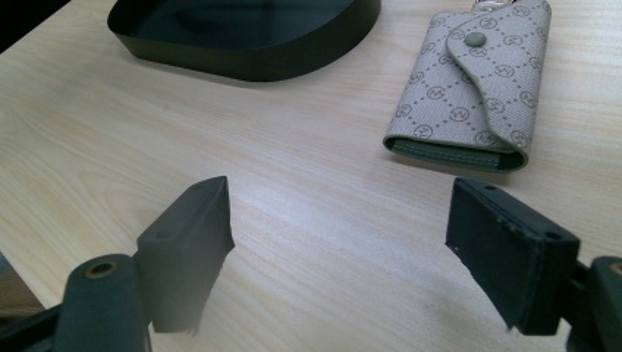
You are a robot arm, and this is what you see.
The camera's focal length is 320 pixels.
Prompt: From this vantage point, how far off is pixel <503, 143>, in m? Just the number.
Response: 0.134

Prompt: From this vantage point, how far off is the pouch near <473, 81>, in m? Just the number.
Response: 0.158

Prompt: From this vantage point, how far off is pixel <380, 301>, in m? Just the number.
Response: 0.136

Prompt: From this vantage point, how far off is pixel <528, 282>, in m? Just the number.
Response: 0.067

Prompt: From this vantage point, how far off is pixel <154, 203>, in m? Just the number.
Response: 0.205

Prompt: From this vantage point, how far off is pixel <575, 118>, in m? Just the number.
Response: 0.157

